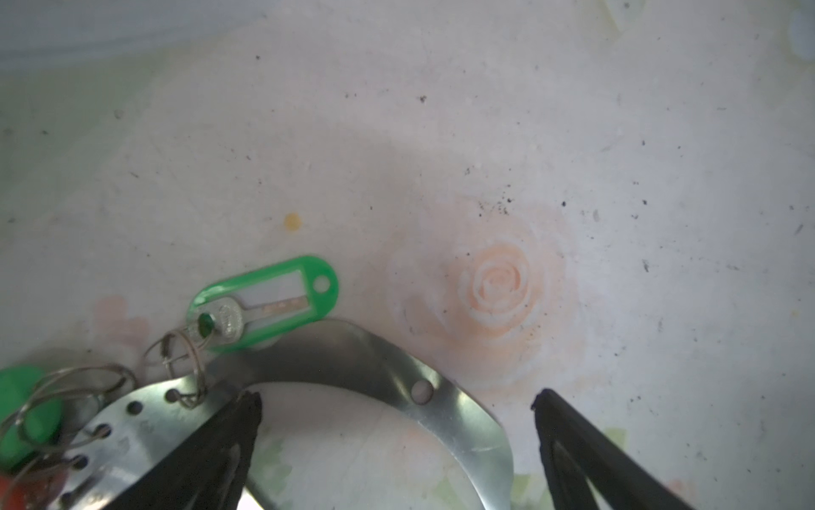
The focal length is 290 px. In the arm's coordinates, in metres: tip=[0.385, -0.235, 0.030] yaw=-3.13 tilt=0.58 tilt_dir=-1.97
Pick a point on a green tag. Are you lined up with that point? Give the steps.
Green tag: pixel (264, 300)
Where the gripper would land: (383, 390)
Offset right in the picture ≈ -0.043 m
Offset up in the picture ≈ 0.033 m
Picture right, in the arm's axes = (cos(yaw), sin(yaw)) = (cos(-3.13), sin(-3.13)) = (-1.000, -0.012)
Picture up, in the arm's axes = (-sin(yaw), cos(yaw)) = (0.012, -1.000)
Move = offset right × picture right + offset up × picture up = -0.043 × (-1.000, -0.012) + 0.033 × (0.012, -1.000) = (0.043, -0.032) m
Target = tip + move = (0.385, -0.235) + (0.043, -0.032) = (0.428, -0.267) m
Distance to move = √(0.043² + (-0.032)²) = 0.054 m
Lined up (within 0.02 m)? 0.054 ≥ 0.02, so no
